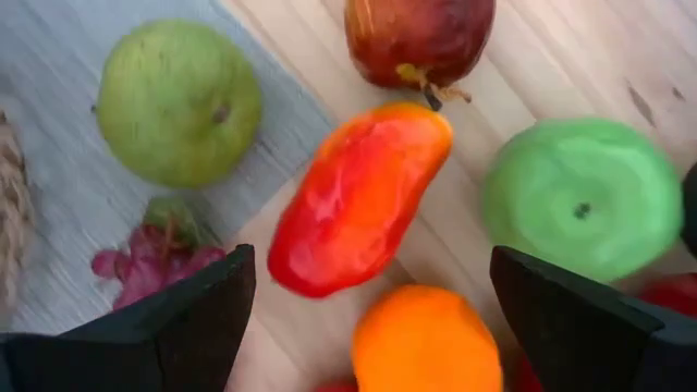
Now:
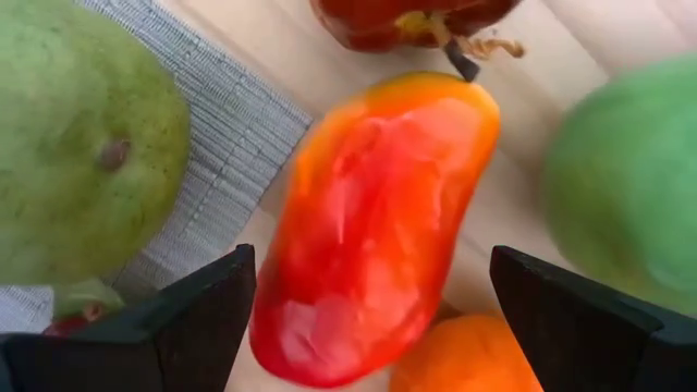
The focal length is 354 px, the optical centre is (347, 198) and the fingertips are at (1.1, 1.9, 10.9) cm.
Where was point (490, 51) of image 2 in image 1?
[451, 96]
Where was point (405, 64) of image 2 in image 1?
[401, 96]
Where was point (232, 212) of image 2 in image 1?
[272, 180]
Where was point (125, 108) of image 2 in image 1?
[234, 91]
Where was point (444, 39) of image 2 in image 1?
[423, 84]
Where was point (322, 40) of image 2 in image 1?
[352, 76]
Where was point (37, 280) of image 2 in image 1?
[161, 177]
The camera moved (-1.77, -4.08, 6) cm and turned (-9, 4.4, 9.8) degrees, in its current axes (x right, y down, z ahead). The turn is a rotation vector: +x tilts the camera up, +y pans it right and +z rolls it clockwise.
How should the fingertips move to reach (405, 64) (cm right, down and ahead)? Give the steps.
Same point in image 1: (401, 96)
Lens distortion: small
Corrected for the turn = (401, 96) rotated by (9, -4.4, -9.8) degrees = (352, 28)
Parallax in x = 352 - 405 = -53 px
Pixels from centre = 352 - 347 = 5 px
Depth = (focal length × move right - pixels from centre × move ahead) / parallax = (354 × (-1.77) - 5 × 6) / (-53) = (-626.58 - 30) / (-53) = -656.58 / (-53) = 12.4 cm
Right of the camera = (x - centre x) × depth / focal length = (405 - 347) × 12.4 / 354 = 2.0 cm
Down from the camera = (y - centre y) × depth / focal length = (64 - 198) × 12.4 / 354 = -4.7 cm
Offset = (right, down, depth) - fingertips = (2.0, -4.7, 12.4) - (1.1, 1.9, 10.9) = (0.9, -6.6, 1.5) cm
Between the fingers? no
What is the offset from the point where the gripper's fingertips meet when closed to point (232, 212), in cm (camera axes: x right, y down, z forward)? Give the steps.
Same point in image 1: (272, 180)
Lens distortion: small
Corrected for the turn = (272, 180) rotated by (9, -4.4, -9.8) degrees = (235, 139)
Parallax in y = 139 - 212 = -73 px
Pixels from centre = 139 - 198 = -59 px
Depth = (focal length × move down - pixels from centre × move ahead) / parallax = (354 × (-4.08) - (-59) × 6) / (-73) = (-1444.32 - (-354)) / (-73) = -1090.32 / (-73) = 14.9 cm
Right of the camera = (x - centre x) × depth / focal length = (232 - 347) × 14.9 / 354 = -4.8 cm
Down from the camera = (y - centre y) × depth / focal length = (212 - 198) × 14.9 / 354 = 0.6 cm
Offset = (right, down, depth) - fingertips = (-4.8, 0.6, 14.9) - (1.1, 1.9, 10.9) = (-5.9, -1.3, 4.0) cm
Between the fingers? no
